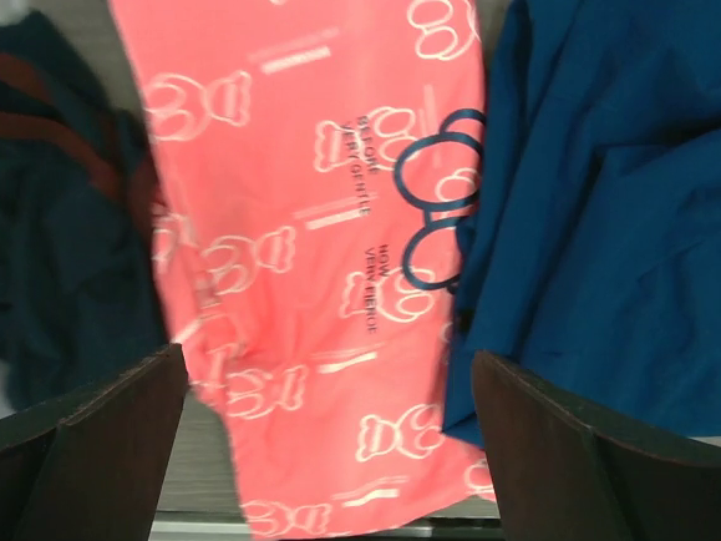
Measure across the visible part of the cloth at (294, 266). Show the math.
Physical span: about 20.5 cm
Edge pixels: (154, 270), (458, 263)
Span in the image = sqrt((458 - 154)^2 + (270 - 263)^2) = 304 px
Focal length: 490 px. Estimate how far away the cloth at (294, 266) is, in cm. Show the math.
Distance = focal length * physical span / span in the image = 490 * 20.5 / 304 = 33.0 cm
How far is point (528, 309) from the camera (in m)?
0.295
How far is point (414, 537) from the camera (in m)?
0.398
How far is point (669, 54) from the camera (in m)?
0.246
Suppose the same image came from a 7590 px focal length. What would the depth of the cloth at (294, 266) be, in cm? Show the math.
Distance = focal length * physical span / span in the image = 7590 * 20.5 / 304 = 511.8 cm
